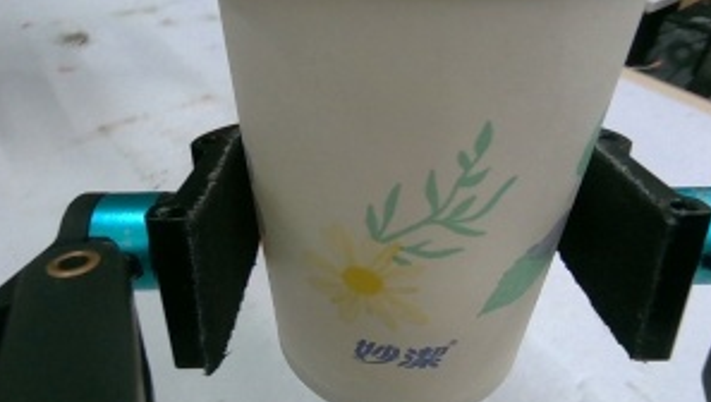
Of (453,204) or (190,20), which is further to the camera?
(190,20)

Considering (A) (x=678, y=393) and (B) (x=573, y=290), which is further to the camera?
(B) (x=573, y=290)

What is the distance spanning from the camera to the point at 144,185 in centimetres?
27.6

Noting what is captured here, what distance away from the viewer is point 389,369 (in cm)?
8.1

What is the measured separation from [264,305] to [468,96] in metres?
0.181

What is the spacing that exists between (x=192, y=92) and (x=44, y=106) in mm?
91

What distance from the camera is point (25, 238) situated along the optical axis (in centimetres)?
24.2

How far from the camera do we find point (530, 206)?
68 millimetres

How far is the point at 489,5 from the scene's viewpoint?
0.165 ft

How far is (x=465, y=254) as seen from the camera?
0.068 m

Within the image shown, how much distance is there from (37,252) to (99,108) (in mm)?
128

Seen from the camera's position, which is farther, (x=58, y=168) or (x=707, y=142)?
(x=707, y=142)

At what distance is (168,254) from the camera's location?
6.7cm

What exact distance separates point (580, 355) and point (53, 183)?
0.875 ft

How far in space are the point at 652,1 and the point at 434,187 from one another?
1734 millimetres

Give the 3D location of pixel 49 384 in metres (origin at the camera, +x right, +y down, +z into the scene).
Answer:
(-0.027, 0.016, 0.047)

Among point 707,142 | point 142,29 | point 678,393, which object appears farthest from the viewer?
point 142,29

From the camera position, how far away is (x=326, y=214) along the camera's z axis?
68mm

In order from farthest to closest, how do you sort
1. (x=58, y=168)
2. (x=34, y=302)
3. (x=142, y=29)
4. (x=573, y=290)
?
1. (x=142, y=29)
2. (x=58, y=168)
3. (x=573, y=290)
4. (x=34, y=302)

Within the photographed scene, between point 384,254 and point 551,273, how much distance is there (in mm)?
199

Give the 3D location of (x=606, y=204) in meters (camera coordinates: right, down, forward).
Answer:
(0.038, 0.001, 0.078)

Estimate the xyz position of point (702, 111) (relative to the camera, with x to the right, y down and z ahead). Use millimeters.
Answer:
(262, -68, 384)

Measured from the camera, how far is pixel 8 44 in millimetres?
395
